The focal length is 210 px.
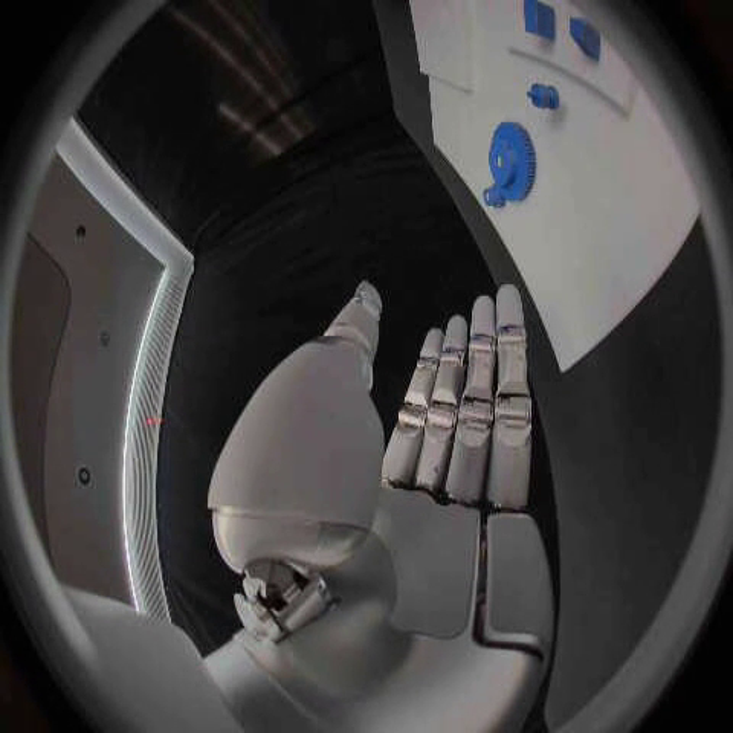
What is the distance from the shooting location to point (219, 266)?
1.357 m

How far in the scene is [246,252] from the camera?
4.050 feet

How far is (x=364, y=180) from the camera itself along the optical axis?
1024 millimetres

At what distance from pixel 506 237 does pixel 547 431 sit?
191 millimetres

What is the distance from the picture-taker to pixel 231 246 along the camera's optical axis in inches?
53.76

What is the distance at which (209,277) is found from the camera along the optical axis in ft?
4.500

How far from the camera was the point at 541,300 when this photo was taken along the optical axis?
158 mm

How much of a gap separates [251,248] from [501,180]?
1.531 meters

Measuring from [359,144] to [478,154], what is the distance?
1379 mm

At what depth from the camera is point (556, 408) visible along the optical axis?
0.577ft

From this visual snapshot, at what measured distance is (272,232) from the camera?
1.178 meters

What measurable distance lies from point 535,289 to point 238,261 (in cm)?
162.2

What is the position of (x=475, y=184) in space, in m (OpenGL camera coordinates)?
(0.145, 0.202, -0.221)

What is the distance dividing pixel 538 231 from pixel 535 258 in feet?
0.076

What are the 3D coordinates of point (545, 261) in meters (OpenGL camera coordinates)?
(0.158, 0.076, -0.138)

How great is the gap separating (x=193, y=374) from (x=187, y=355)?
233 mm

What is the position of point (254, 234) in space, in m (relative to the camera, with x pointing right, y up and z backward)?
(-0.834, 0.780, -1.269)

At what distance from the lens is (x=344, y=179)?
3.564 feet
